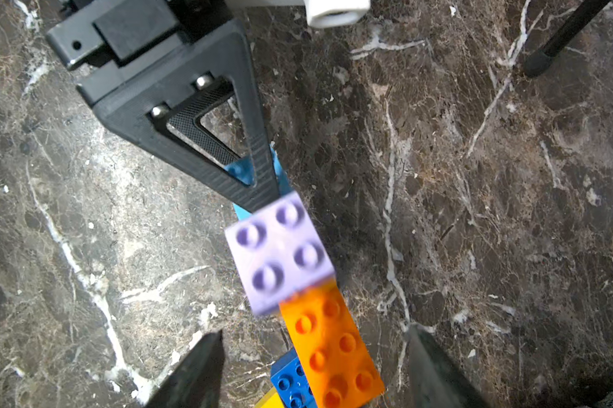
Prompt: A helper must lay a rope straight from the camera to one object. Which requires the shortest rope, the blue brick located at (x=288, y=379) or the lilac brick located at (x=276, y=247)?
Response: The lilac brick

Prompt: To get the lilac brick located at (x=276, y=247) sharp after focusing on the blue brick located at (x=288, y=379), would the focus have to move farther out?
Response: No

